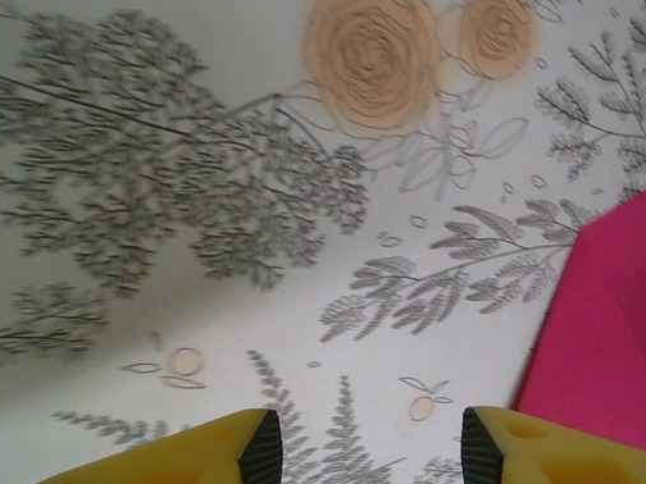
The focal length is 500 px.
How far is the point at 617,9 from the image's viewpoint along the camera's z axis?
0.161m

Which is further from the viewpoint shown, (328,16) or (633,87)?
(633,87)

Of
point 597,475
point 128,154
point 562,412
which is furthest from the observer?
point 562,412

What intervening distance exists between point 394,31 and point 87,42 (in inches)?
2.88

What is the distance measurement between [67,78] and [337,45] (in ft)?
0.201

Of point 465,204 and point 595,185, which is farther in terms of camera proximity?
point 595,185

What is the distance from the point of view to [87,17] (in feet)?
0.344

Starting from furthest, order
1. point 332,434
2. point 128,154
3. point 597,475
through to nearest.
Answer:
1. point 332,434
2. point 128,154
3. point 597,475

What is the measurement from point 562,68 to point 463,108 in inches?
1.66

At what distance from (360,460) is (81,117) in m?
0.116

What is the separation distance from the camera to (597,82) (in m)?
0.162

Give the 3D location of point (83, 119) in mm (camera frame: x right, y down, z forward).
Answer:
(-49, -25, 107)

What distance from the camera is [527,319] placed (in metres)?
0.164

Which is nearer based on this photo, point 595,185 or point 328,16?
point 328,16

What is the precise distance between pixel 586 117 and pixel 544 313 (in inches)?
2.69

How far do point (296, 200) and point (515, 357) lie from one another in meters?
0.096

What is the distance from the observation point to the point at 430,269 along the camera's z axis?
0.146m

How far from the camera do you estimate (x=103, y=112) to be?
10.8 cm

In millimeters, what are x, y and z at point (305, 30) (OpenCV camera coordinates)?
(-4, -52, 122)

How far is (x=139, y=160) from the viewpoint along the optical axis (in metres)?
0.112

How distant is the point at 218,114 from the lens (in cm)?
11.7

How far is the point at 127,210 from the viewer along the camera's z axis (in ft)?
0.370

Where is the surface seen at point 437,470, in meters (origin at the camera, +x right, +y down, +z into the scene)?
(0.037, 0.074, 0.158)
